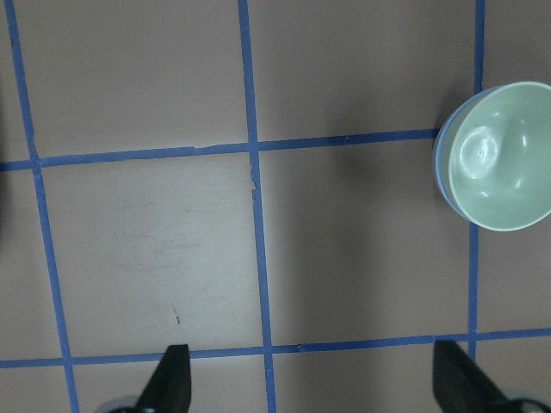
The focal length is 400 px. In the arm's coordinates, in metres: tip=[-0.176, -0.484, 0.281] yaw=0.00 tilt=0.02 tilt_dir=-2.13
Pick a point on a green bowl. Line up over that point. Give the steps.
Green bowl: at (504, 154)
Where the gripper would land: (293, 226)
Gap right in the image ~ 0.227 m
Gap up in the image ~ 0.074 m
Image right, in the arm's axes = (cos(yaw), sin(yaw)) = (cos(0.00), sin(0.00)) = (1.000, 0.000)
Image up, in the arm's axes = (-sin(yaw), cos(yaw)) = (0.000, 1.000)
Move = gap right * image right + gap up * image up = 0.227 * (1.000, 0.000) + 0.074 * (0.000, 1.000) = (0.227, 0.074) m
Goal = tip + move = (-0.176, -0.484) + (0.227, 0.074) = (0.051, -0.410) m
Distance to move = sqrt(0.227**2 + 0.074**2) = 0.239 m
Lined up to begin with (within 0.02 m)? 0.239 >= 0.02, so no
